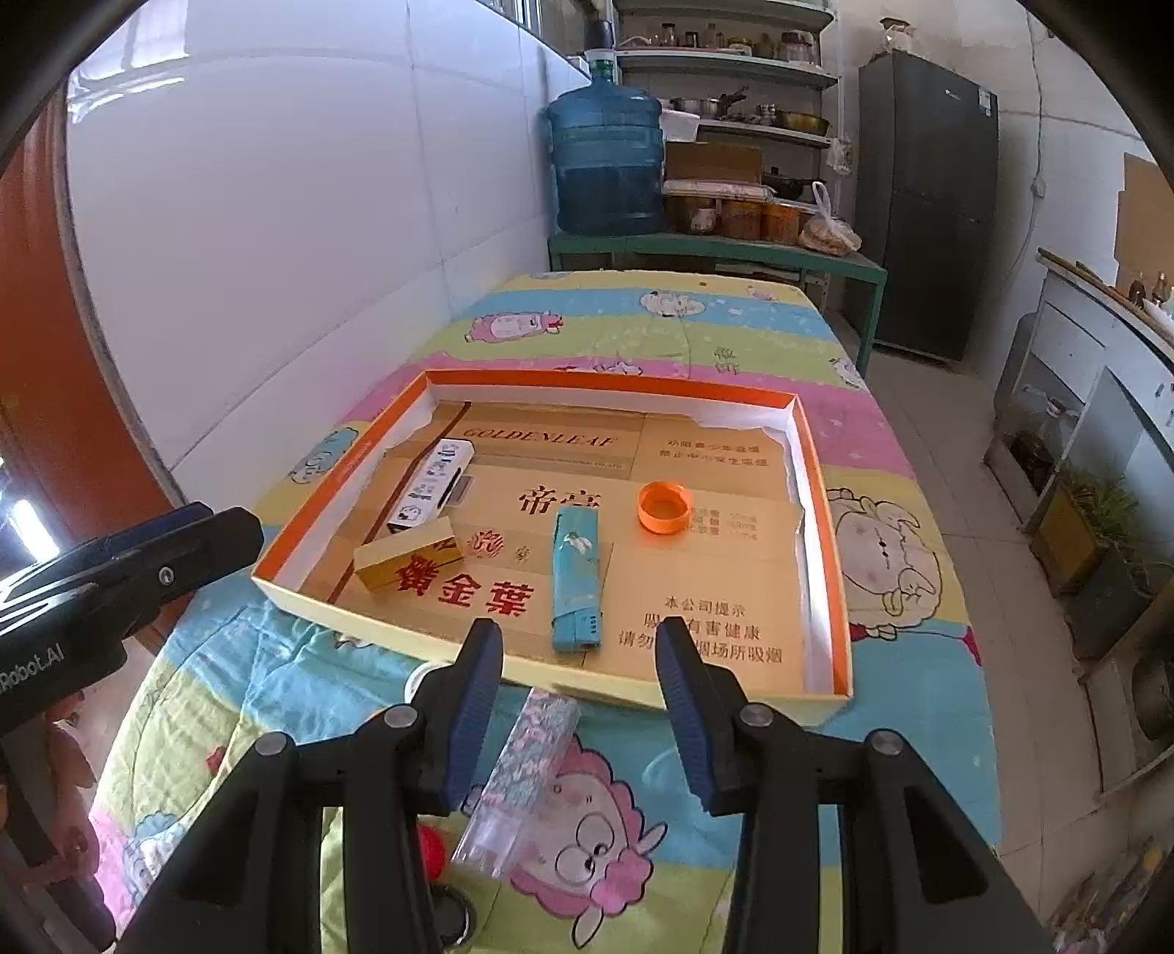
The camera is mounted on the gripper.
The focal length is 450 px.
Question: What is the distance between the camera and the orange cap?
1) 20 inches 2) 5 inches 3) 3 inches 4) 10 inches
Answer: 4

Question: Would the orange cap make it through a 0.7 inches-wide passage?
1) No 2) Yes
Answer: 1

